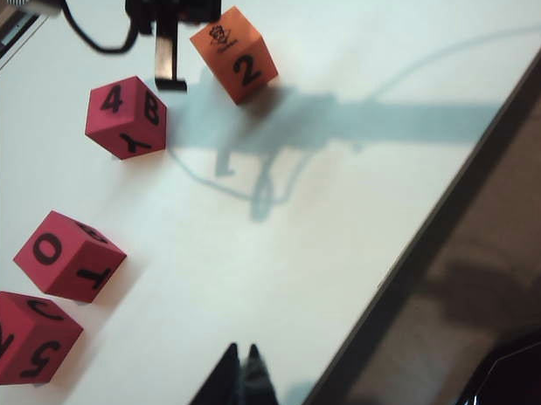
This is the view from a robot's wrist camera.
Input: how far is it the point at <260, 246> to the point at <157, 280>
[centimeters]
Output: They're about 9 cm apart.
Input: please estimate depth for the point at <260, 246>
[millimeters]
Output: About 318 mm from the camera.
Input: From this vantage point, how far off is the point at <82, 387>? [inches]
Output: 13 in.
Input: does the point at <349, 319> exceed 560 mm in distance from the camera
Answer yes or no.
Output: No.
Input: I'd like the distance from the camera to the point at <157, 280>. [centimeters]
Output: About 34 cm.
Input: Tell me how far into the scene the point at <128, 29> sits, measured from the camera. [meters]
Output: 0.47 m, roughly.
